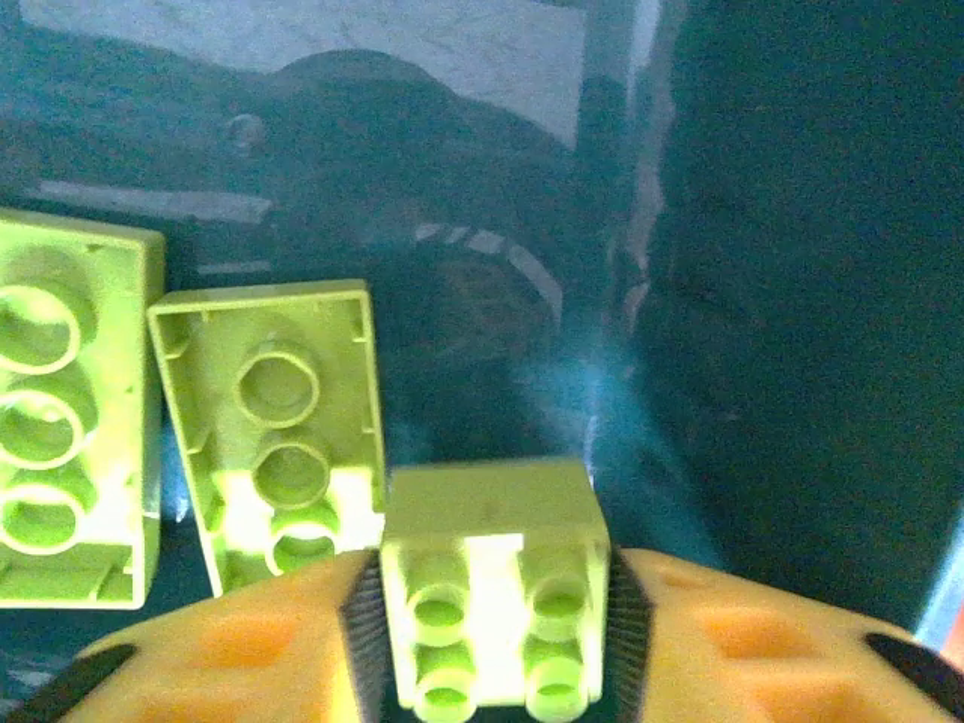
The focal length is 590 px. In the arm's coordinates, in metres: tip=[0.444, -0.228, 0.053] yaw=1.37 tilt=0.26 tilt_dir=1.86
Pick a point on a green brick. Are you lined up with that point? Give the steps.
Green brick: pixel (493, 527)
Where the gripper would land: (498, 577)
Error right in the image: about -0.003 m
Error up in the image: about 0.014 m
Image right, in the arm's axes = (cos(yaw), sin(yaw)) = (cos(1.37), sin(1.37)) = (0.199, 0.980)
Image up, in the arm's axes = (-sin(yaw), cos(yaw)) = (-0.980, 0.199)
Move = error right * image right + error up * image up = -0.003 * (0.199, 0.980) + 0.014 * (-0.980, 0.199) = (-0.014, 0.000) m
Target = tip + move = (0.444, -0.228) + (-0.014, 0.000) = (0.430, -0.228) m
Length of the move = sqrt((-0.014)^2 + 0.000^2) = 0.014 m
Lined up (within 0.02 m)? 0.014 < 0.02, so yes
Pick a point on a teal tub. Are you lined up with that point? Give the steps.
Teal tub: pixel (723, 302)
Where the gripper would land: (498, 577)
Error right in the image: about 0.040 m
Error up in the image: about 0.041 m
Image right, in the arm's axes = (cos(yaw), sin(yaw)) = (cos(1.37), sin(1.37)) = (0.199, 0.980)
Image up, in the arm's axes = (-sin(yaw), cos(yaw)) = (-0.980, 0.199)
Move = error right * image right + error up * image up = 0.040 * (0.199, 0.980) + 0.041 * (-0.980, 0.199) = (-0.032, 0.047) m
Target = tip + move = (0.444, -0.228) + (-0.032, 0.047) = (0.412, -0.181) m
Length of the move = sqrt((-0.032)^2 + 0.047^2) = 0.057 m
Lined up (within 0.02 m)? 0.057 >= 0.02, so no
